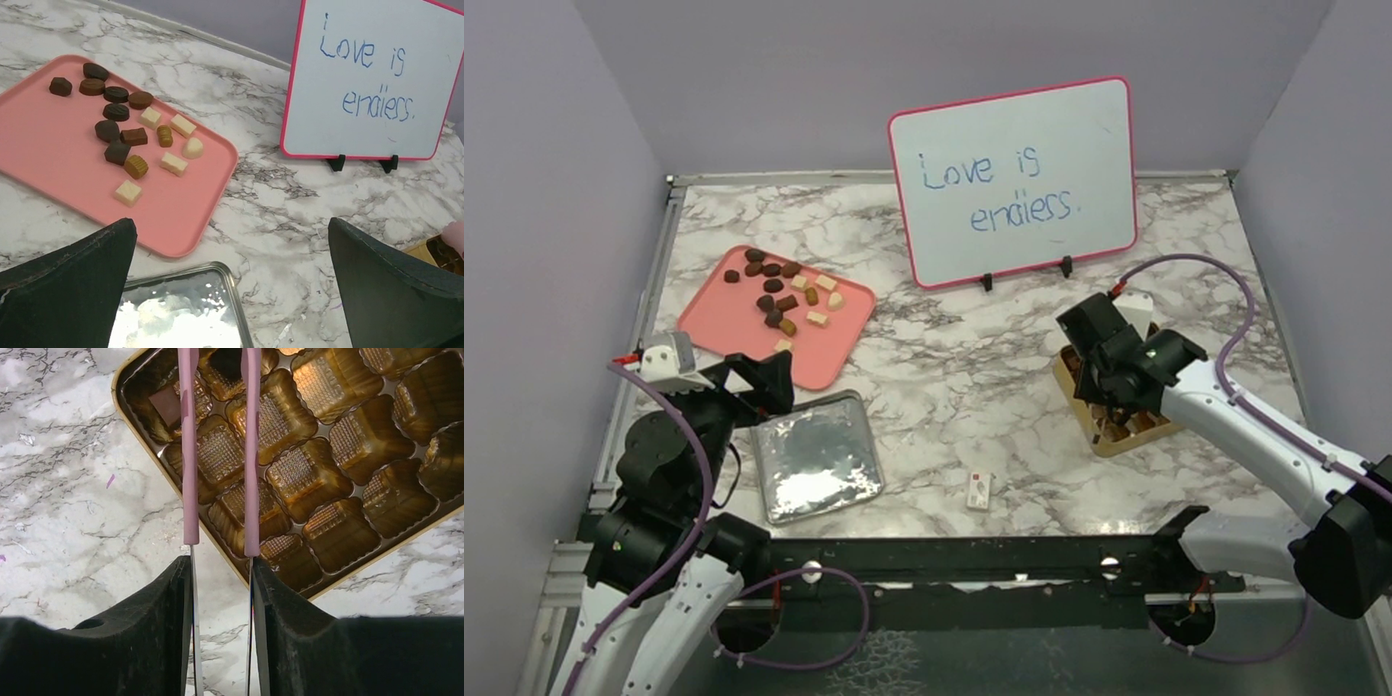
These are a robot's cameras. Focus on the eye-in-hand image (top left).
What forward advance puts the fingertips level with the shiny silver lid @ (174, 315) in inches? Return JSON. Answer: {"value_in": 1.5}
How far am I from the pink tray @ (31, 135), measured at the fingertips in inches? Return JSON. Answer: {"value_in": 14.7}
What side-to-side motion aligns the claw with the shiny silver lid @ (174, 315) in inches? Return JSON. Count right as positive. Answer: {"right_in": -2.9}
